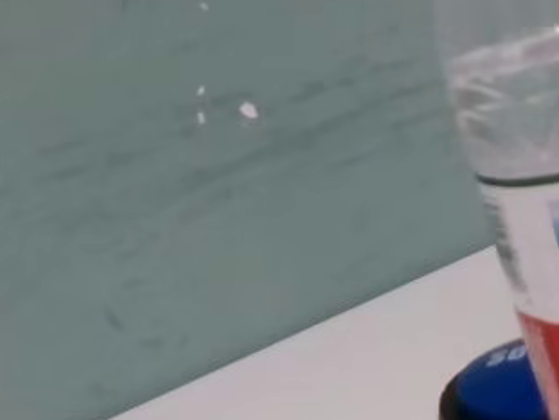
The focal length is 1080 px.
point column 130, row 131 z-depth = 21.3 in.
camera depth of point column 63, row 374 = 21.2 in.
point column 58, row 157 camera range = 20.8 in.
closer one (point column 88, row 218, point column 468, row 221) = Point column 88, row 218.
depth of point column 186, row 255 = 22.0 in.
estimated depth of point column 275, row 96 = 22.5 in.
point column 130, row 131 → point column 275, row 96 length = 3.2 in.
